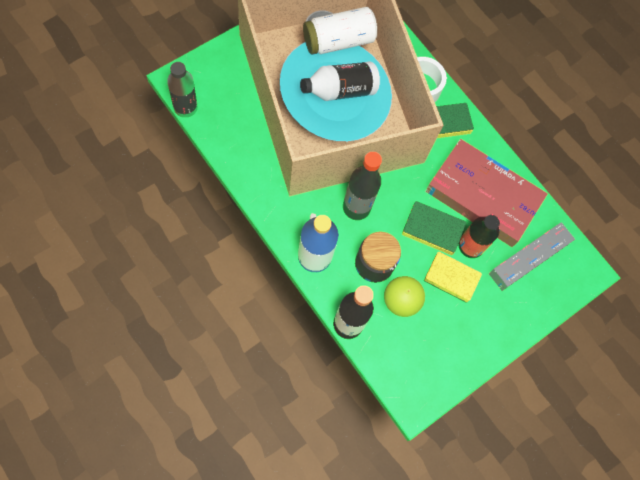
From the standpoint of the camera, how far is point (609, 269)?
1.513m

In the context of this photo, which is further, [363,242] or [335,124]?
[335,124]

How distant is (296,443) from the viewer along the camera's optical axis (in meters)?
2.074

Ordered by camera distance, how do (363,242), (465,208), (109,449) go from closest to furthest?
1. (363,242)
2. (465,208)
3. (109,449)

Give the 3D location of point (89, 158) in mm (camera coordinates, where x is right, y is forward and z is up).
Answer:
(-726, 2303, 257)

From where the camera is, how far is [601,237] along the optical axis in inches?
92.64

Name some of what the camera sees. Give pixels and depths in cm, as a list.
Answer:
- bottle (479, 236): 139.8 cm

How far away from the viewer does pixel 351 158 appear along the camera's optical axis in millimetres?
1417

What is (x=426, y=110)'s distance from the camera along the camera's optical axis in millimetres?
1447

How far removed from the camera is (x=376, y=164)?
1293mm

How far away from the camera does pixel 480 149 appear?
1579mm

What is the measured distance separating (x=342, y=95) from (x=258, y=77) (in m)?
0.182

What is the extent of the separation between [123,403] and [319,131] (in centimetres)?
106.4

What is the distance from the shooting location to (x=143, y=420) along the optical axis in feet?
6.763

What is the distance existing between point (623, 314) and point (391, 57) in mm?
1228

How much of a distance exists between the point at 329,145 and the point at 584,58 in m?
1.434

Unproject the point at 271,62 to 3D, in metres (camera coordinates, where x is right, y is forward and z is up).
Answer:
(-0.106, 1.605, 0.390)
